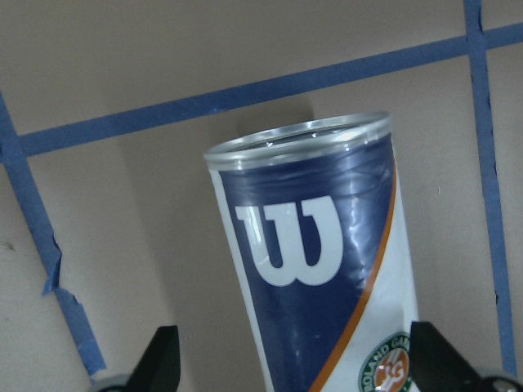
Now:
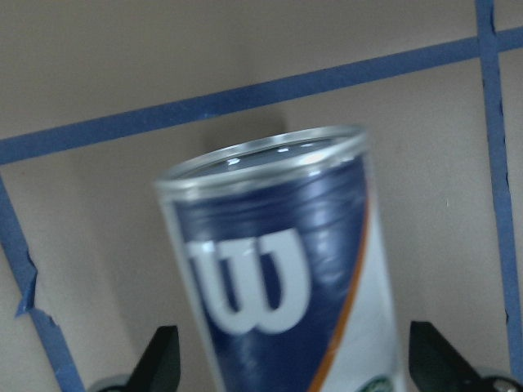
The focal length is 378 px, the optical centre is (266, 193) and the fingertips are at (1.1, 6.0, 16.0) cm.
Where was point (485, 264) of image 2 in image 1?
[475, 247]
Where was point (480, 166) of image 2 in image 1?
[469, 156]
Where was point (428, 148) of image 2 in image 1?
[421, 139]
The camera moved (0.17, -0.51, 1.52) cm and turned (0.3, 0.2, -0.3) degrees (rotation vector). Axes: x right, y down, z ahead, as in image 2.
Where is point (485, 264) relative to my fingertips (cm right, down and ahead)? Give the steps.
In image 1: (475, 247)
Lens distortion: small
Corrected for the turn = (475, 247) rotated by (-0.3, -0.2, 0.3) degrees = (473, 250)
Parallax in y = 250 - 264 = -14 px
Pixels from centre = 250 - 193 = 57 px
Depth = (focal length · move down - pixels from centre · move ahead) / parallax = (378 · (-0.51) - 57 · 1.52) / (-14) = (-192.78 - 86.64) / (-14) = -279.42 / (-14) = 20.0 cm
Right of the camera = (x - centre x) · depth / focal length = (485 - 266) · 20.0 / 378 = 11.6 cm
Down from the camera = (y - centre y) · depth / focal length = (264 - 193) · 20.0 / 378 = 3.8 cm
From the fingertips = (right, down, depth) - fingertips = (11.6, 3.8, 20.0) - (1.1, 6.0, 16.0) = (10.5, -2.2, 4.0) cm
Is that point where the fingertips would close? no
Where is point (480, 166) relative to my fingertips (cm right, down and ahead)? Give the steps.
In image 1: (469, 156)
Lens distortion: small
Corrected for the turn = (469, 156) rotated by (-0.3, -0.2, 0.3) degrees = (467, 159)
Parallax in x = 467 - 480 = -13 px
Pixels from centre = 467 - 266 = 201 px
Depth = (focal length · move right - pixels from centre · move ahead) / parallax = (378 · 0.17 - 201 · 1.52) / (-13) = (64.26 - 305.52) / (-13) = -241.26 / (-13) = 18.6 cm
Right of the camera = (x - centre x) · depth / focal length = (480 - 266) · 18.6 / 378 = 10.5 cm
Down from the camera = (y - centre y) · depth / focal length = (166 - 193) · 18.6 / 378 = -1.3 cm
From the fingertips = (right, down, depth) - fingertips = (10.5, -1.3, 18.6) - (1.1, 6.0, 16.0) = (9.4, -7.3, 2.6) cm
Is that point where the fingertips would close? no
